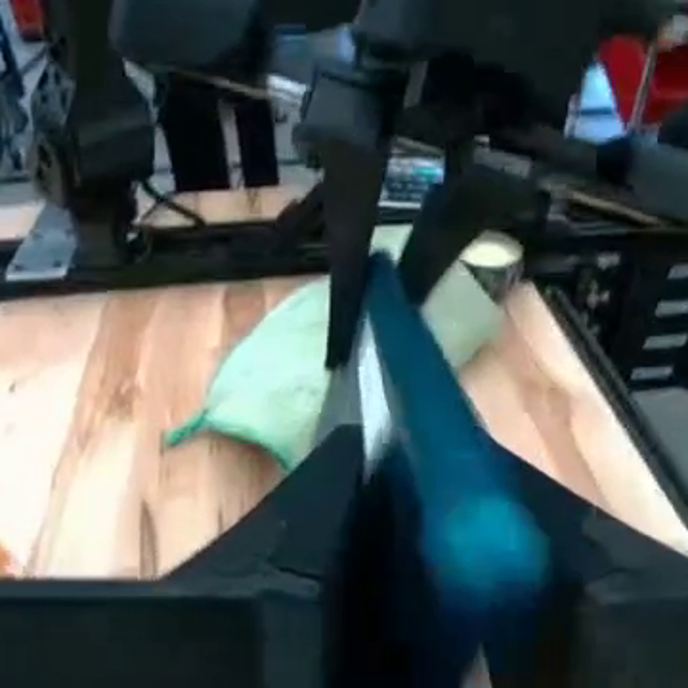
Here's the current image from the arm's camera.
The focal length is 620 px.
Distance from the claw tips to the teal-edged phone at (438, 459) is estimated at 3.3 centimetres.
